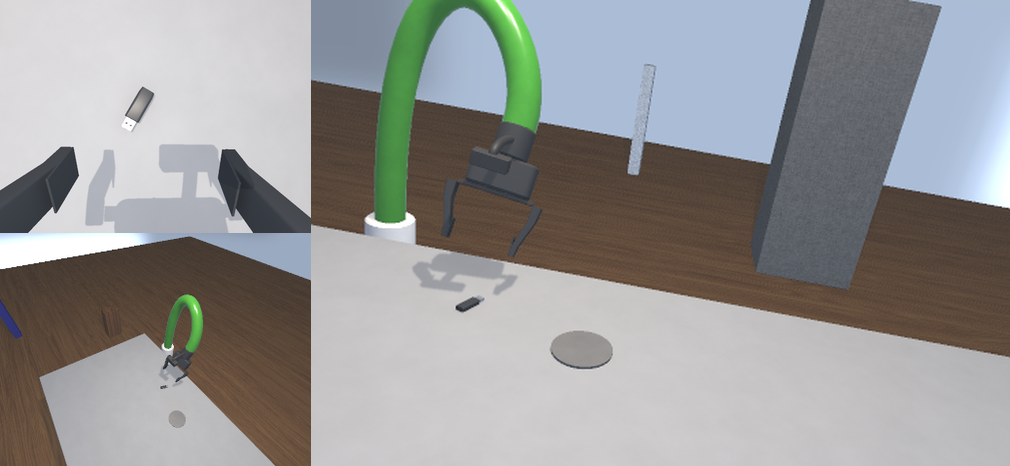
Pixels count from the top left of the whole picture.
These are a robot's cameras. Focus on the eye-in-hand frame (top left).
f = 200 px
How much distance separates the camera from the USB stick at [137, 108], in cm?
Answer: 21.4 cm
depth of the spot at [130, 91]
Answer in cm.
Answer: 22.3 cm
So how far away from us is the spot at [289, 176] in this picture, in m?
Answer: 0.245 m
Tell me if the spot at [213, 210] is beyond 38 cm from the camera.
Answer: no
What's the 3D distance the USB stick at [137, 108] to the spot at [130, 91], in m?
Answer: 0.023 m
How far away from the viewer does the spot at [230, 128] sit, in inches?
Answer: 9.4 in
